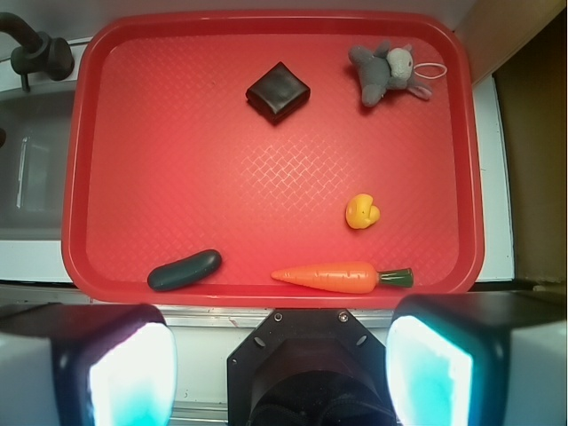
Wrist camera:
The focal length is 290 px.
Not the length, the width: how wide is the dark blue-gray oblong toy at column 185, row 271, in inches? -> 1.0 inches
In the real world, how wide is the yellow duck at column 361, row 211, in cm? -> 3.0 centimetres
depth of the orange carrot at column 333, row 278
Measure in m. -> 0.260 metres
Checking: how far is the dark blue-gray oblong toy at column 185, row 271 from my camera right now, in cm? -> 26.2 centimetres
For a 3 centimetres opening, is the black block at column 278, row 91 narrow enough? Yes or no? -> No
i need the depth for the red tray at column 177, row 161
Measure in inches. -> 11.7 inches
